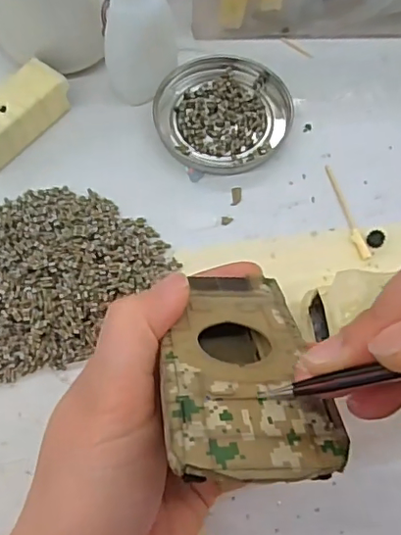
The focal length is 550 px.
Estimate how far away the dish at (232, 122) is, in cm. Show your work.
Endpoints: (152, 114), (294, 114)
Actual size ≈ 8.4 cm
Size in pixels = 294 - 152 = 142 px
Depth = focal length * actual size / size in pixels = 550 * 8.4 / 142 = 32.5 cm
